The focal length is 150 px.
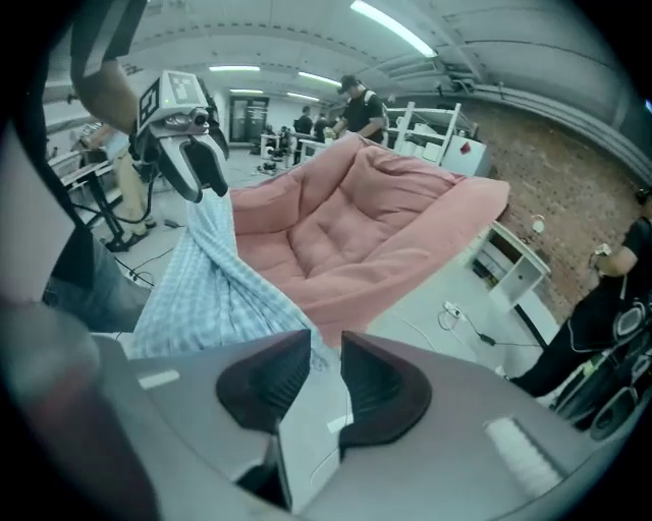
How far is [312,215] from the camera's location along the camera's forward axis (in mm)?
585

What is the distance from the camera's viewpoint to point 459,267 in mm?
1577

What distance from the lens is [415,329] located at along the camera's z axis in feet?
2.795

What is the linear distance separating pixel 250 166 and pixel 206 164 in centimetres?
375.1

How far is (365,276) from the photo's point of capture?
21.2 centimetres

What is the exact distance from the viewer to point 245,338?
165mm

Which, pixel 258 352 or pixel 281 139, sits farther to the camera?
pixel 281 139

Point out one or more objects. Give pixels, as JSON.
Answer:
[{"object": "person", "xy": [358, 103]}]

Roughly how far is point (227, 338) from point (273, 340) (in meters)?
0.132

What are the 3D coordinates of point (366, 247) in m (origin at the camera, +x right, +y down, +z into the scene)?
(0.096, -0.020, 0.395)

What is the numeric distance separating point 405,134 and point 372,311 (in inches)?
128.32

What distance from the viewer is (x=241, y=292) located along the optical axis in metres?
0.210

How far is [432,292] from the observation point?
113.6cm

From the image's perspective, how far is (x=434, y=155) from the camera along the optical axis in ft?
5.761

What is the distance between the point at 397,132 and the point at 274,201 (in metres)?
3.088

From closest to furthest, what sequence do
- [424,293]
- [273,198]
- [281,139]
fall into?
[273,198]
[424,293]
[281,139]

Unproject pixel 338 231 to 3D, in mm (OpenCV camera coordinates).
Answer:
(30, -79, 500)

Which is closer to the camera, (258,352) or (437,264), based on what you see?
(258,352)
